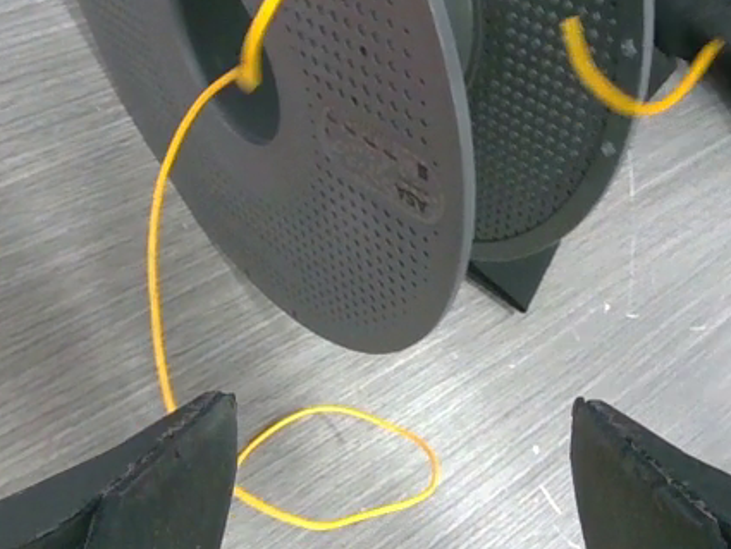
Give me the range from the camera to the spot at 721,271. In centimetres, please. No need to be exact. About 42 centimeters.
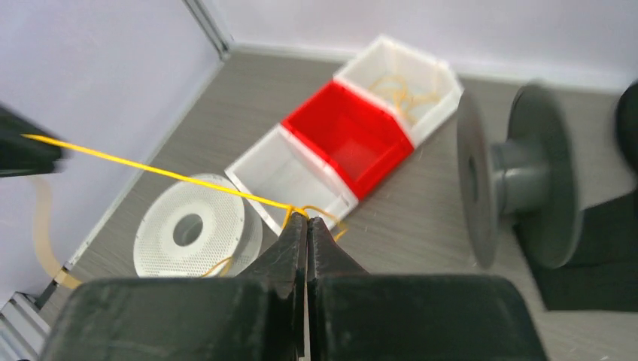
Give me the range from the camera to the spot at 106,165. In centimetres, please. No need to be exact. About 72 centimeters.
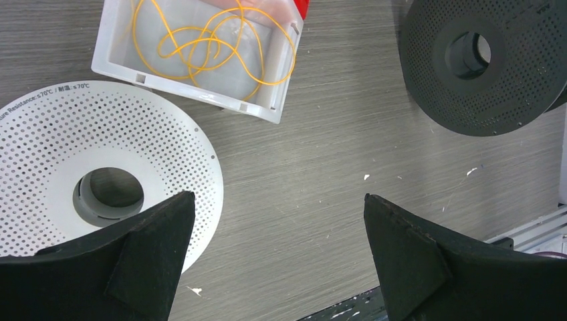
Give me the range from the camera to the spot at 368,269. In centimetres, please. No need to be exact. About 46 centimeters.
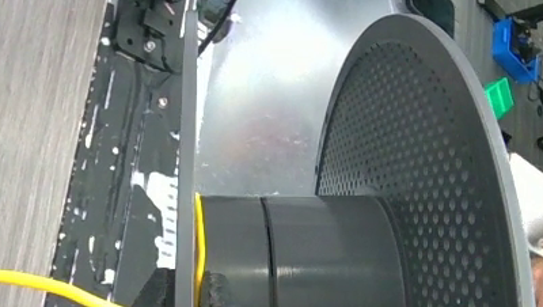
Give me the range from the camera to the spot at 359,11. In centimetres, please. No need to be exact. About 86 centimeters.
